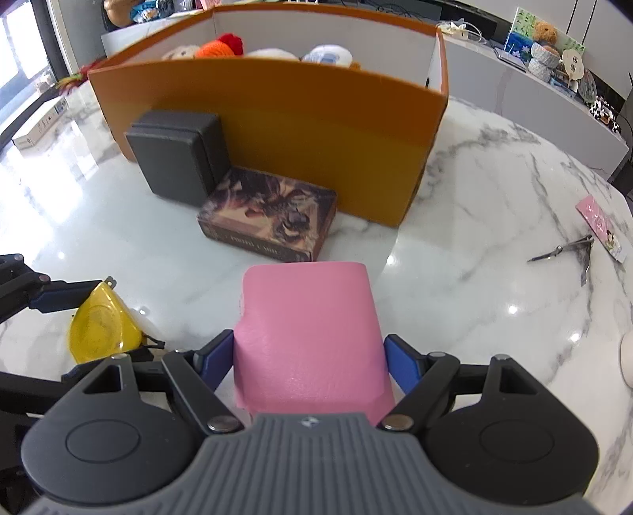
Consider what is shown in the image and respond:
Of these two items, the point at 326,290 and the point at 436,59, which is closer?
the point at 326,290

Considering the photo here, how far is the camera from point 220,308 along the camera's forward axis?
185mm

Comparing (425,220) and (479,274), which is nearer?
(479,274)

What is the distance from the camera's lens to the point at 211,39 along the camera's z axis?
0.970ft

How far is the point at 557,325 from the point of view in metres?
0.18

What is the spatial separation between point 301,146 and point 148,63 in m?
0.13

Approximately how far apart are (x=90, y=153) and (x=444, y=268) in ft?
1.34

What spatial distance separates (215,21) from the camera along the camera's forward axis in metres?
0.28

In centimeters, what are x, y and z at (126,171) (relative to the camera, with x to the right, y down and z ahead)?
(-19.2, -9.9, 25.3)

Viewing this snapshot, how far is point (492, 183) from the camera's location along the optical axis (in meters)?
0.26

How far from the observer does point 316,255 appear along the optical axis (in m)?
0.20

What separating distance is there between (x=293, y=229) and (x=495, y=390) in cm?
15.0

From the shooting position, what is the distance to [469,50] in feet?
2.79

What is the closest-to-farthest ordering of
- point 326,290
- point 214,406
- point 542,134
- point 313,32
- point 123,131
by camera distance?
1. point 214,406
2. point 326,290
3. point 123,131
4. point 313,32
5. point 542,134

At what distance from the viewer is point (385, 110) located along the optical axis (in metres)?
0.14

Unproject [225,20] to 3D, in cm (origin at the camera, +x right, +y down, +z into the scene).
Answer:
(-11.3, -32.2, 27.7)

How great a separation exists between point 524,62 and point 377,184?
146.6cm

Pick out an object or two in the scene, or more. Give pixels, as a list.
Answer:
- pink card (601, 228)
- white counter (554, 119)
- teddy bear (546, 30)
